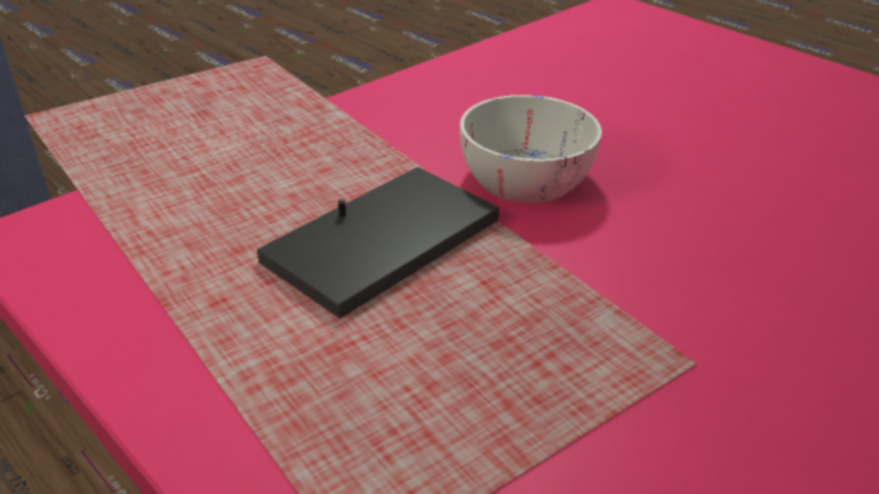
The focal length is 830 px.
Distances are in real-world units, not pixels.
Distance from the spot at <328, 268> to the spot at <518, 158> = 15.6 centimetres
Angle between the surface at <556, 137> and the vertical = 24°
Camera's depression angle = 36°
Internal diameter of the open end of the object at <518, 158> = 10.0 centimetres
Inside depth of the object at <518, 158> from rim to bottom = 4.1 centimetres
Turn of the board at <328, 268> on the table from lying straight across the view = 47°
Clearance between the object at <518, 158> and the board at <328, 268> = 1.5 centimetres
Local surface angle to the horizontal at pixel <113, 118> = 0°
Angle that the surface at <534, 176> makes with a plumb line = 8°
